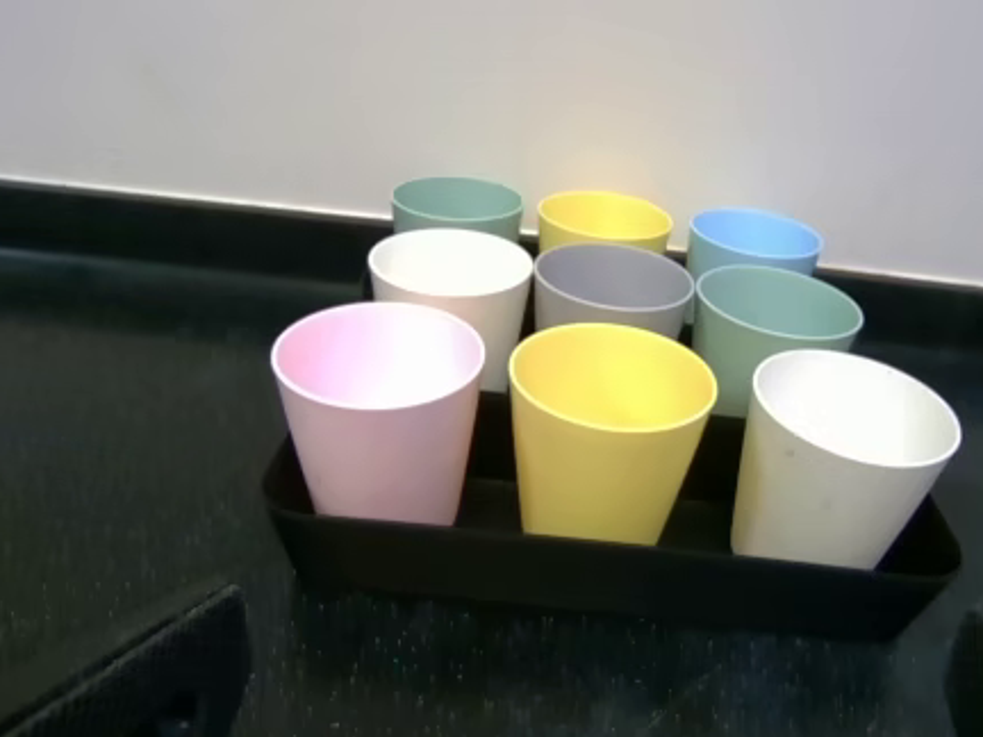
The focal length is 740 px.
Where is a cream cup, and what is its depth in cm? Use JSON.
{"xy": [840, 456], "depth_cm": 24.0}
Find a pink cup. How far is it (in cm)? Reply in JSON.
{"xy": [378, 410], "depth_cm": 23.8}
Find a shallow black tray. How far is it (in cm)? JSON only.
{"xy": [531, 569], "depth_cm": 26.9}
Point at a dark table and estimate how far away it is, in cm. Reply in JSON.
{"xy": [53, 456], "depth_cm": 33.2}
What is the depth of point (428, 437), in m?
0.253
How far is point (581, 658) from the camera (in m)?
0.269
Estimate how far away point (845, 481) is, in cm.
24.5
